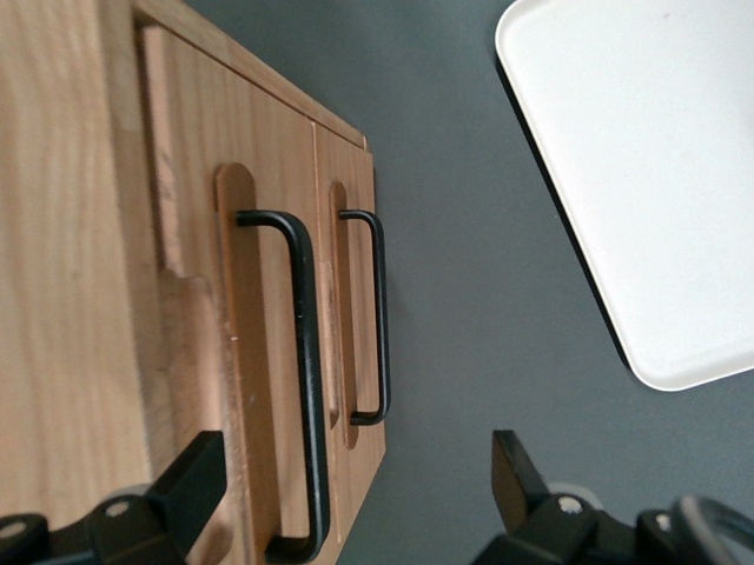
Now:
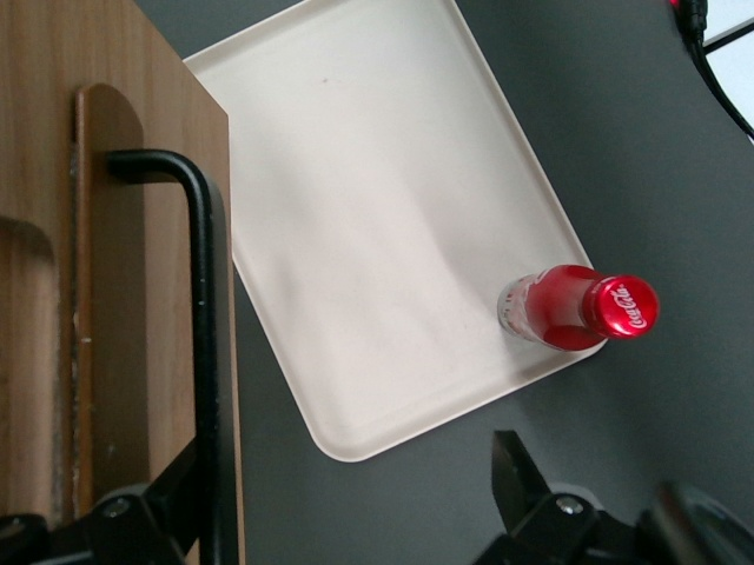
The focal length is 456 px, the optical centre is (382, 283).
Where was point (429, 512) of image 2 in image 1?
[737, 439]
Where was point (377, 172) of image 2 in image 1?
[718, 115]
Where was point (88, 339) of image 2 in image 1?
moved
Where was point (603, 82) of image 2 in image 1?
out of view
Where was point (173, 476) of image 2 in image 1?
on the gripper
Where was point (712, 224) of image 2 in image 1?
out of view
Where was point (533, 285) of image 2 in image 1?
out of view
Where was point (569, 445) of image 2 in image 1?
out of view
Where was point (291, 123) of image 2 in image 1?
[624, 65]
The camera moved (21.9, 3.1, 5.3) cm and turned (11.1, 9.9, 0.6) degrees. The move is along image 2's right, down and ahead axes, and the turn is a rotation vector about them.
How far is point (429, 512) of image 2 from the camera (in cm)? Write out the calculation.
In image 1: (737, 439)
Lens distortion: small
Corrected for the turn = (737, 439) rotated by (-11.1, -9.9, -0.6) degrees = (649, 518)
Parallax in x = 649 − 429 = 220 px
Pixels from centre = 649 − 382 = 267 px
Depth = (focal length × move right − pixels from centre × move ahead) ÷ parallax = (456 × 21.9 − 267 × 5.3) ÷ 220 = (9986.4 − 1415.1) ÷ 220 = 8571.3 ÷ 220 = 39.0 cm
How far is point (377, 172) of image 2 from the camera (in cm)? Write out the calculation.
In image 1: (718, 115)
Lens distortion: small
Corrected for the turn = (718, 115) rotated by (-11.1, -9.9, -0.6) degrees = (596, 219)
Parallax in x = 596 − 377 = 219 px
Pixels from centre = 596 − 382 = 214 px
Depth = (focal length × move right − pixels from centre × move ahead) ÷ parallax = (456 × 21.9 − 214 × 5.3) ÷ 219 = (9986.4 − 1134.2) ÷ 219 = 8852.2 ÷ 219 = 40.4 cm
